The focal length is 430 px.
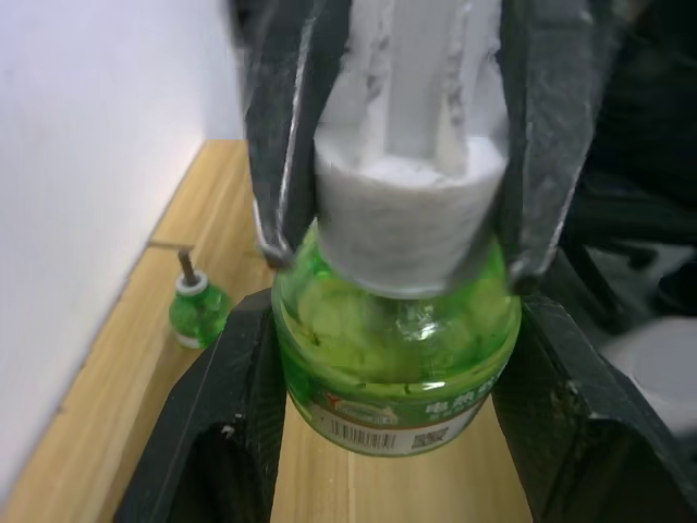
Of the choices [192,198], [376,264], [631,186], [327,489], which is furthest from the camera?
[631,186]

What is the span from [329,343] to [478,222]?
2.7 cm

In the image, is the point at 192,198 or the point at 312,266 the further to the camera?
the point at 192,198

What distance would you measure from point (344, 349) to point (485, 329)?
0.066 feet

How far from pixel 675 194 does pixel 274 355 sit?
3.161 ft

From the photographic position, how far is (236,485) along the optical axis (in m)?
0.061

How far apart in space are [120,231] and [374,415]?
35.7 centimetres

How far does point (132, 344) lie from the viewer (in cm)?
31.9

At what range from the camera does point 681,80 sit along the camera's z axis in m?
0.742

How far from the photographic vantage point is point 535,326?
0.229ft

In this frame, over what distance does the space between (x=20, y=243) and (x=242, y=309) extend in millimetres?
245

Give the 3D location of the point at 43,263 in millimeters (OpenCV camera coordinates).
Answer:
(-190, 3, 270)

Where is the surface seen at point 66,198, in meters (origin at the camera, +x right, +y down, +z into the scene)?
(-0.189, -0.040, 0.292)

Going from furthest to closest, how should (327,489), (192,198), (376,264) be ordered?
(192,198), (327,489), (376,264)

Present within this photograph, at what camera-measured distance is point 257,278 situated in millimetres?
373

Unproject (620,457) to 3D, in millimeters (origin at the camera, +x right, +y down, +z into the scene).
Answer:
(36, 26, 56)

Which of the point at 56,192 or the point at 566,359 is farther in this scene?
the point at 56,192

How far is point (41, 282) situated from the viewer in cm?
27.0

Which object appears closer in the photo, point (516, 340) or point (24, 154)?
point (516, 340)

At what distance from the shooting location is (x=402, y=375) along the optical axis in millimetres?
60

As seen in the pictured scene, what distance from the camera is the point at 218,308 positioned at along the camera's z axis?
306 millimetres

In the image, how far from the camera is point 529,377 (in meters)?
0.069

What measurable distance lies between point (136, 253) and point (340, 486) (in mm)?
271
